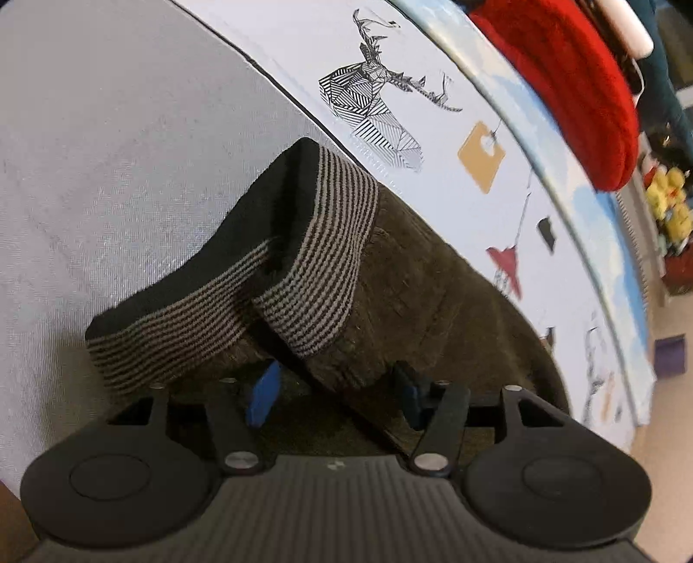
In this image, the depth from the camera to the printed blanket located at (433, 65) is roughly 356 mm.
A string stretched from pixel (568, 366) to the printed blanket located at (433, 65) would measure 489 mm.
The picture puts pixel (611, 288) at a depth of 602 mm.
